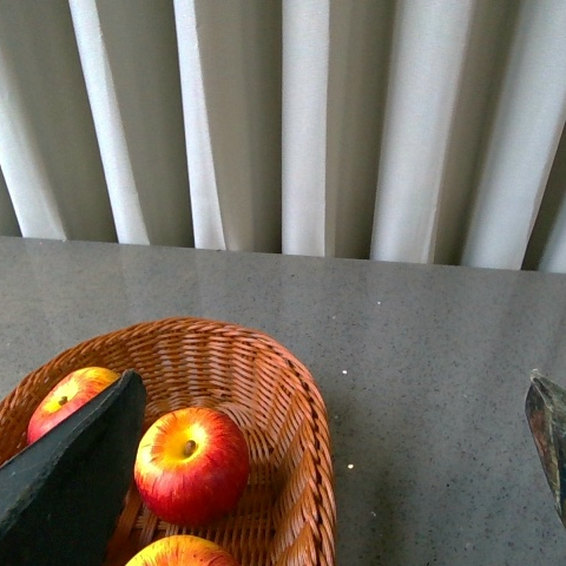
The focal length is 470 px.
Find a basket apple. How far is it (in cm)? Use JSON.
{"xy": [192, 453], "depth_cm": 28.5}
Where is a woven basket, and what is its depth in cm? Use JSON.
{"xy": [192, 362], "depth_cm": 41.5}
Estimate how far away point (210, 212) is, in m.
0.661
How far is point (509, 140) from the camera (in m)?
0.567
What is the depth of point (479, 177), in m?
0.621
